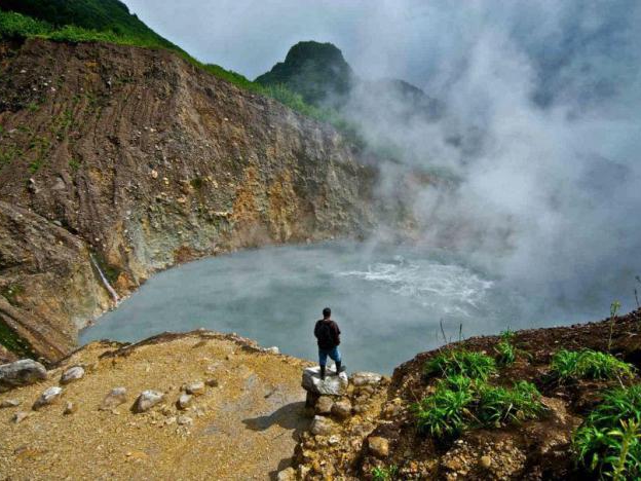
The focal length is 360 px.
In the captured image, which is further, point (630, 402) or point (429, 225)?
point (429, 225)

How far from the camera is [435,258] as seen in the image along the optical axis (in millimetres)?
32549

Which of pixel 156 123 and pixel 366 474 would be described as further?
pixel 156 123

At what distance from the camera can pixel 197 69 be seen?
29688 millimetres

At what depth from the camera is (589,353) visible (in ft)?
18.2

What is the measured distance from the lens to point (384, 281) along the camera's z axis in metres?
24.2

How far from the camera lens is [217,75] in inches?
1227

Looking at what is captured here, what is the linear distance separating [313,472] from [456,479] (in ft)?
7.66

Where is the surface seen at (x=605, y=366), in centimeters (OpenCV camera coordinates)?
(404, 178, 507)

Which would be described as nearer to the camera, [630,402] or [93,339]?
[630,402]

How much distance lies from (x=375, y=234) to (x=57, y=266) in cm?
2614

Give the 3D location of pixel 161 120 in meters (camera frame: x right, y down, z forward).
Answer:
(-10.88, -8.23, 25.27)

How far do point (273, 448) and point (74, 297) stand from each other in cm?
1256

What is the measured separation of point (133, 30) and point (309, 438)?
47690 millimetres

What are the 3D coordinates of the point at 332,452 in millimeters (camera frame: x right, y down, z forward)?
(192, 3356, 5764)

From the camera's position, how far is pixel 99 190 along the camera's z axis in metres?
20.2

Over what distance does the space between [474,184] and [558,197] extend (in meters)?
12.4

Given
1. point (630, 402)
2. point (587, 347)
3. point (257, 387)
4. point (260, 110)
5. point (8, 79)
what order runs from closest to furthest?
point (630, 402) < point (587, 347) < point (257, 387) < point (8, 79) < point (260, 110)

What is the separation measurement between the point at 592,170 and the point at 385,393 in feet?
200

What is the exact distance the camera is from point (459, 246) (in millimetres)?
37918

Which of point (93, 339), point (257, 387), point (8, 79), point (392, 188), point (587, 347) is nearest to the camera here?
point (587, 347)

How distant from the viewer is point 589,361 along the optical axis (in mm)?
5250

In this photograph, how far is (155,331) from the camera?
14737 millimetres
